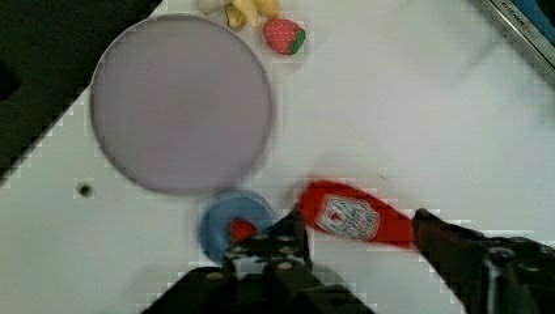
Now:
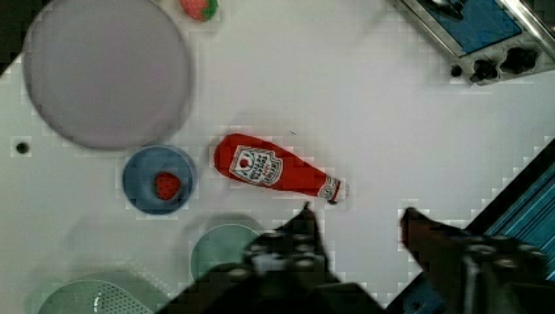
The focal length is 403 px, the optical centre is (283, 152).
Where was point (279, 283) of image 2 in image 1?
on the gripper
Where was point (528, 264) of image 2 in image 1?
on the gripper
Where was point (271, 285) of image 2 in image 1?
on the gripper
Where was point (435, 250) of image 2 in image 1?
on the gripper
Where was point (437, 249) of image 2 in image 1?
on the gripper
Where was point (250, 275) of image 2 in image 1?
on the gripper
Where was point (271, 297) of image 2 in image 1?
on the gripper
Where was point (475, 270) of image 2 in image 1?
on the gripper
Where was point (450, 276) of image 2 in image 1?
on the gripper
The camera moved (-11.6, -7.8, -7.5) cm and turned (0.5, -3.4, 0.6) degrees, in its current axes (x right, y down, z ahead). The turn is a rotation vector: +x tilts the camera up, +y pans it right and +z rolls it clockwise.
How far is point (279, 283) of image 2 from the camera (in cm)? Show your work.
In image 1: it moves with the camera, so can't triangulate
Depth by eye ≈ 10.3 cm
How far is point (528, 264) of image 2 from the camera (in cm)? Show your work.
In image 1: it moves with the camera, so can't triangulate
Depth by eye ≈ 11.3 cm
